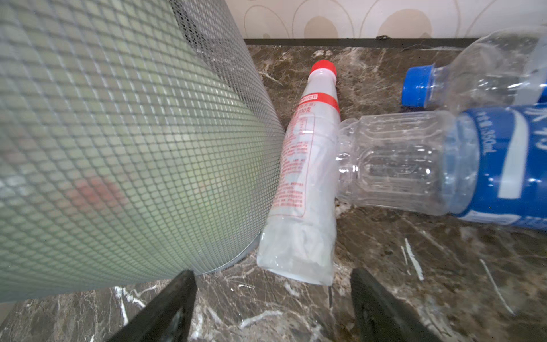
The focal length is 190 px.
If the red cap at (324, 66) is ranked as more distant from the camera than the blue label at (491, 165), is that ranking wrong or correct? correct
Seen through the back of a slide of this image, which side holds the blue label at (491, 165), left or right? left
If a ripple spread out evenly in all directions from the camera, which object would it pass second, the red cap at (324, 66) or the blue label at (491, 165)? the red cap
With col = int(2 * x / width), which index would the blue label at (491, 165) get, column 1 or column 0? column 1
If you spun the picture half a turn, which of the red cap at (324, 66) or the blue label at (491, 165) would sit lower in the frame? the red cap
